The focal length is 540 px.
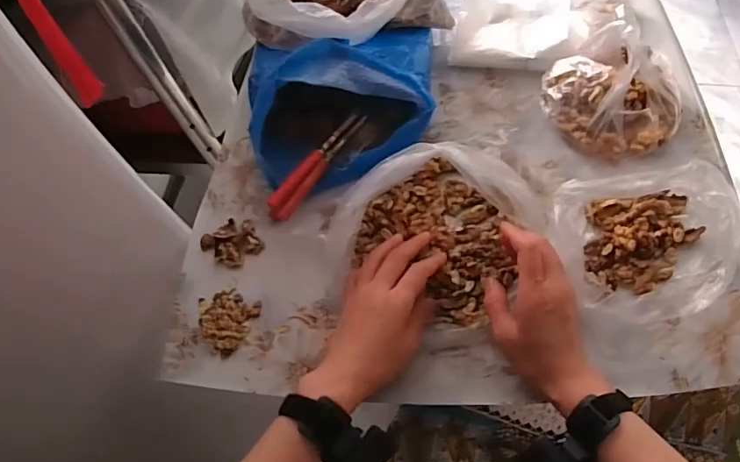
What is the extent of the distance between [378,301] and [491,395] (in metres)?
0.134

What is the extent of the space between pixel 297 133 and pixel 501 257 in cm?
26.7

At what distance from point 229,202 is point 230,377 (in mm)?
219

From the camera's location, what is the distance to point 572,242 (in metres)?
0.442

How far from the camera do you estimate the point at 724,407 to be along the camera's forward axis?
0.451 m

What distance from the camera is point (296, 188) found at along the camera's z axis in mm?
575

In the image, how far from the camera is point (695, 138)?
0.521m

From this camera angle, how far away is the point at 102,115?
3.862 ft

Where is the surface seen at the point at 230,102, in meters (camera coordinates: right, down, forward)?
(-0.230, -0.206, 0.846)

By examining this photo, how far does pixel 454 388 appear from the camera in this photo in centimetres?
46.7

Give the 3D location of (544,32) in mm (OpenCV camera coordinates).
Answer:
(210, -241, 599)

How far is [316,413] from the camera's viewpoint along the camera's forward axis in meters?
0.388

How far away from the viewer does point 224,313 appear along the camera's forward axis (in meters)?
0.549

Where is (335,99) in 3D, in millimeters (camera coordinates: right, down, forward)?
(-39, -147, 595)

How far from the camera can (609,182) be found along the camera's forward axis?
44.7cm
